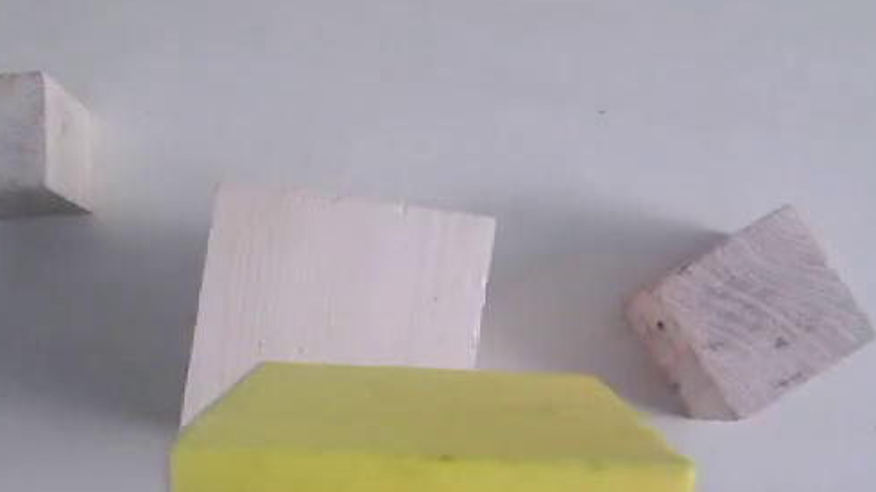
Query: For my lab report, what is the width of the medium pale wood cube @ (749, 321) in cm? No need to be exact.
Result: 6 cm, roughly.
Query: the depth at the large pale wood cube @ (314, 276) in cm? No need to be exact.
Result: Close to 25 cm.
